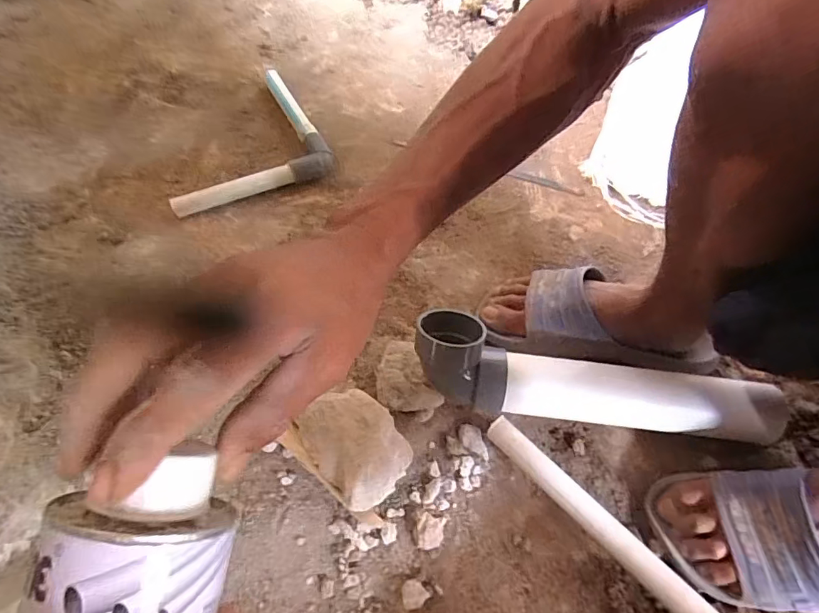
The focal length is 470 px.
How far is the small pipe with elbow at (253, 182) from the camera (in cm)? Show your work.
Opposite edges: (280, 75), (176, 216)
True size ≈ 26.4 cm
Apparent size = √((280 − 176)² + (216 − 75)²) = 175 px
Depth = focal length × true size / apparent size = 470 × 26.4 / 175 = 70.9 cm
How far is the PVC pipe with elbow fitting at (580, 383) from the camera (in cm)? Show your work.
Opposite edges: (414, 347), (783, 435)
True size ≈ 36.2 cm
Apparent size = √((783 − 414)² + (435 − 347)²) = 379 px
Depth = focal length × true size / apparent size = 470 × 36.2 / 379 = 44.9 cm
